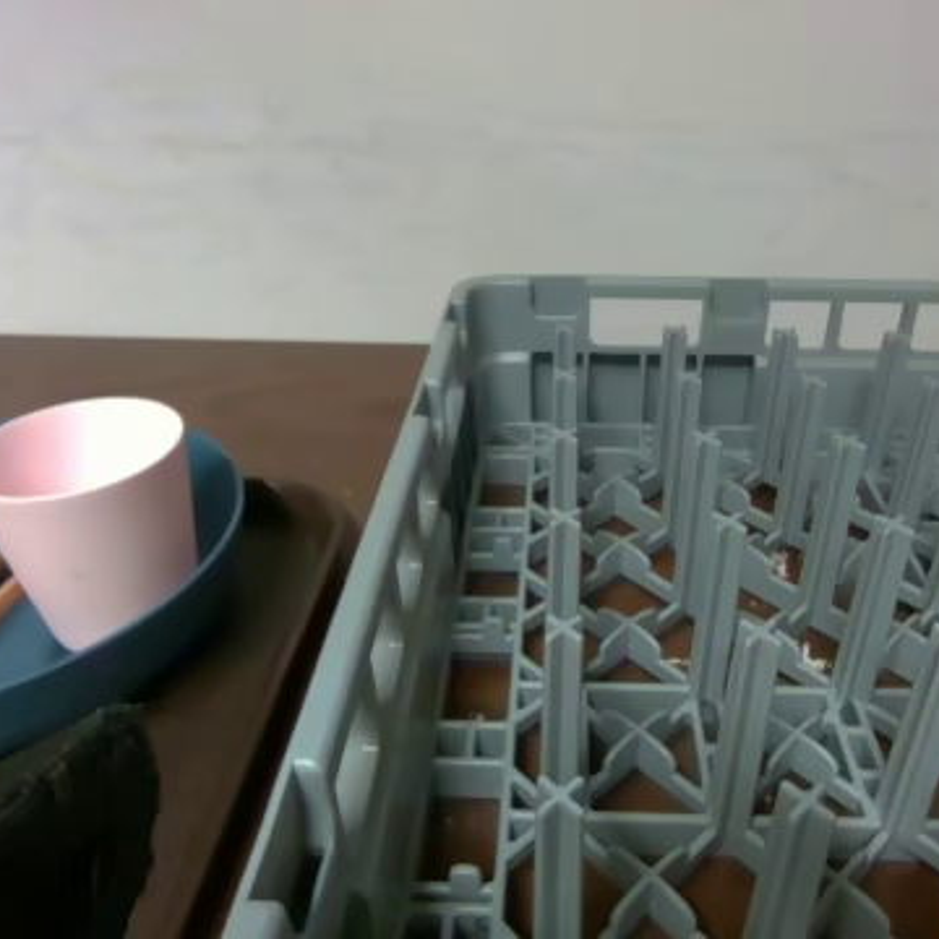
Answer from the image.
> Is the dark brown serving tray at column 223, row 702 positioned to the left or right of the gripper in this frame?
left
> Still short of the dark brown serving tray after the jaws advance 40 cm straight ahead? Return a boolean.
False
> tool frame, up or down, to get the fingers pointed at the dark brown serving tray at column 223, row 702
down
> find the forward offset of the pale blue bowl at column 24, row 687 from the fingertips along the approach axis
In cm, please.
13.7
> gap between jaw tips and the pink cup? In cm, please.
25.1
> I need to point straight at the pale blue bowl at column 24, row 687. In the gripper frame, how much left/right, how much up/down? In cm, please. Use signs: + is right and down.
(-16.4, 10.1)
